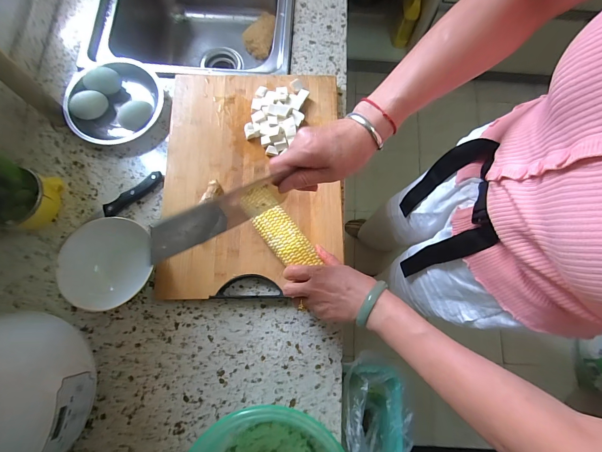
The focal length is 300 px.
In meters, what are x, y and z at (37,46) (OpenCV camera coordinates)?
(-0.495, -0.338, 0.573)

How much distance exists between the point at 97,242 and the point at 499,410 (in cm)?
53.0

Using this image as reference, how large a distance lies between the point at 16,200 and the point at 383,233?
36.64 inches

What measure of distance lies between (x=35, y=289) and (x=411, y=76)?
615 mm

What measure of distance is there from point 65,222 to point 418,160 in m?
1.246

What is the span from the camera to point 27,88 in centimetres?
46.2

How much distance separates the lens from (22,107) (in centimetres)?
53.8

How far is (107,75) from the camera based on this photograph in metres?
0.537

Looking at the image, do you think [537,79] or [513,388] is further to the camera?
[537,79]

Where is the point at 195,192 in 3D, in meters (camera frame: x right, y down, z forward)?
(-0.175, -0.055, 0.502)

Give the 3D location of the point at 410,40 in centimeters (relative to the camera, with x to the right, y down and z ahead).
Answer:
(50.1, -84.8, 139.6)

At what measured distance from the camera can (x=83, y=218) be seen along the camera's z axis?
0.509m

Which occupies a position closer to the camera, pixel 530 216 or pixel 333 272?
pixel 530 216

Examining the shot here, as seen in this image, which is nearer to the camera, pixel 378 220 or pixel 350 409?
pixel 350 409

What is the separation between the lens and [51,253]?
1.628ft

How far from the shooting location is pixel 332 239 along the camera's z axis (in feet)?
1.619

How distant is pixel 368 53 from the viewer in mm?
1412

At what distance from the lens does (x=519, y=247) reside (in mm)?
311

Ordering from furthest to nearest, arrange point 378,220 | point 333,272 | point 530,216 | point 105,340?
1. point 378,220
2. point 105,340
3. point 333,272
4. point 530,216

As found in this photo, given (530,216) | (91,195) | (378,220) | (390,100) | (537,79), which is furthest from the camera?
(537,79)

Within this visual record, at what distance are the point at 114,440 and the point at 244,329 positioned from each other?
234 mm

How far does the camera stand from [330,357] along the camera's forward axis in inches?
18.49

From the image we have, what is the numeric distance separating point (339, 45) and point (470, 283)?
1.641 feet
